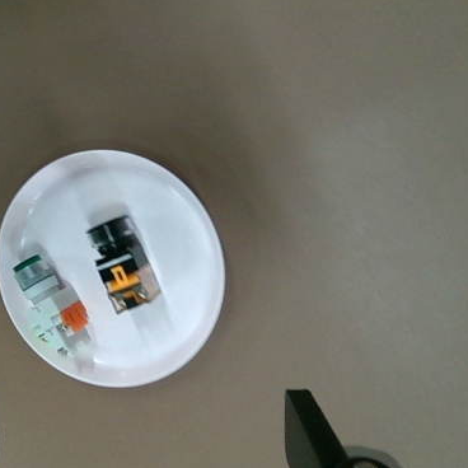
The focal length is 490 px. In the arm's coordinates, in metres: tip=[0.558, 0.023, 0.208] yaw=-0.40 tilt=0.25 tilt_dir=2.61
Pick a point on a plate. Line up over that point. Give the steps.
Plate: pixel (141, 345)
Going straight down, the gripper lands at: (224, 279)
Offset right in the picture ~ -0.066 m
Offset up in the picture ~ -0.056 m
Picture right, in the arm's axes = (cos(yaw), sin(yaw)) = (cos(-0.40), sin(-0.40)) = (0.921, -0.389)
Picture up, in the arm's axes = (-sin(yaw), cos(yaw)) = (0.389, 0.921)
Move = offset right * picture right + offset up * picture up = -0.066 * (0.921, -0.389) + (-0.056) * (0.389, 0.921) = (-0.083, -0.026) m
New position = tip + move = (0.558, 0.023) + (-0.083, -0.026) = (0.475, -0.003) m
Length of the move = sqrt((-0.083)**2 + (-0.026)**2) = 0.087 m
Lined up before moving (within 0.02 m)? 0.087 >= 0.02, so no
